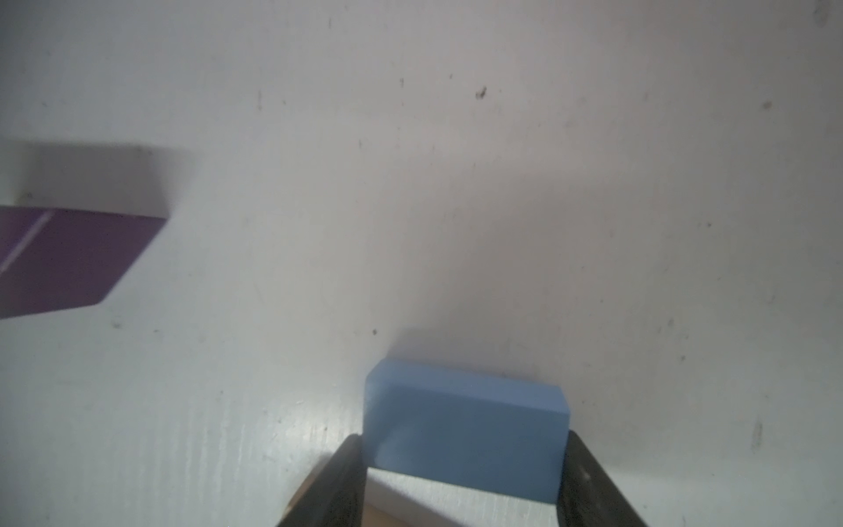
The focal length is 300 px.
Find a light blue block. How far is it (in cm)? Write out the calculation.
Location: (458, 427)
Edge pixels: (364, 413), (565, 446)
Size in pixels = √((565 - 364)² + (446 - 413)²) = 204 px
Physical size ≈ 5.5 cm
Depth = focal length · physical size / size in pixels = 300 · 5.5 / 204 = 8.1 cm
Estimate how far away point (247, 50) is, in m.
0.091
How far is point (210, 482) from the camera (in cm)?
10.5
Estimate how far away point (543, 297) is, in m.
0.095
